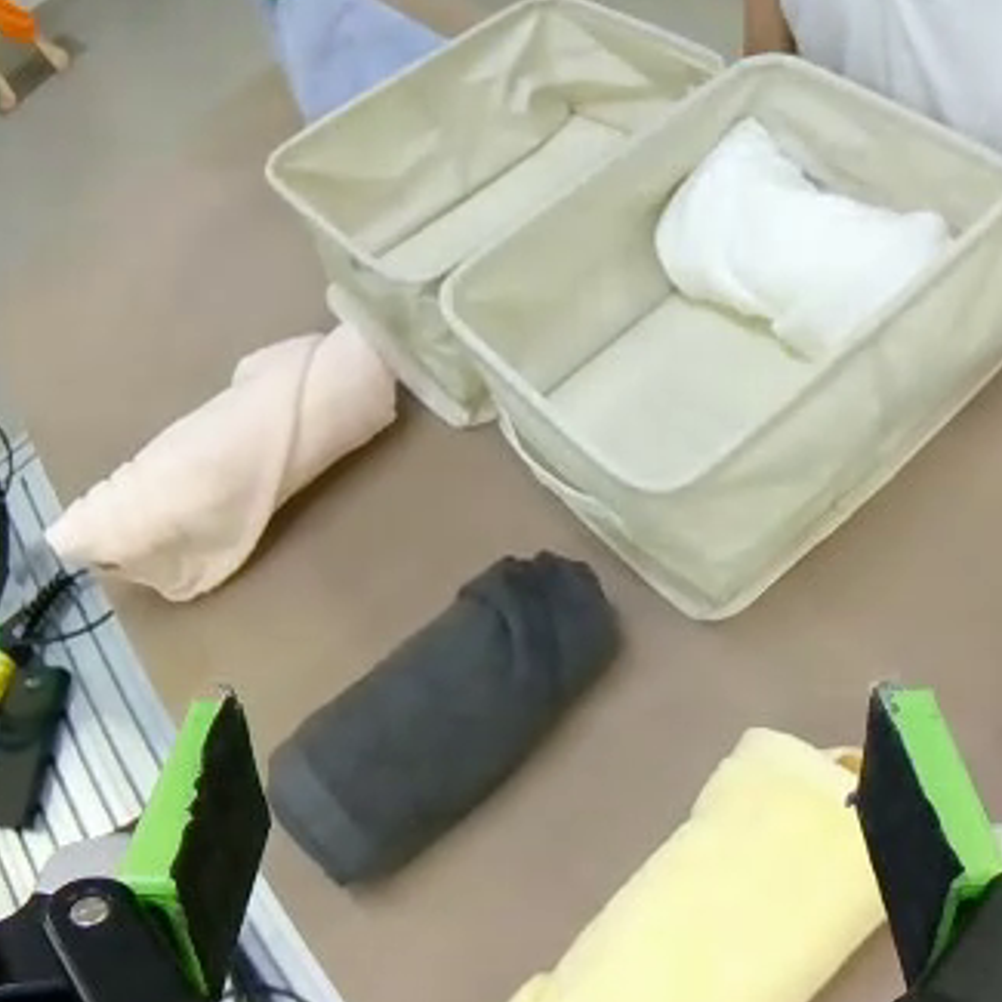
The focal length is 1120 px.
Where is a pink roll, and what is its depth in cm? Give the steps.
Position in the image: (177, 519)
Edge pixels: (115, 572), (373, 352)
Size in the image = sqrt((373 - 115)**2 + (572 - 352)**2) = 339 px
Real size ~ 22.0 cm
Depth = focal length * real size / size in the image = 1120 * 22.0 / 339 = 72.7 cm
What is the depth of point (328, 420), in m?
0.705
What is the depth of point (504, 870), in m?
0.555
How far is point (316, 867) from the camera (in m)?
0.582
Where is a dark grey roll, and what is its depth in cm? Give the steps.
Position in the image: (436, 726)
Edge pixels: (298, 840), (599, 590)
Size in the image = sqrt((599 - 298)**2 + (840 - 590)**2) = 391 px
Real size ~ 20.6 cm
Depth = focal length * real size / size in the image = 1120 * 20.6 / 391 = 59.0 cm
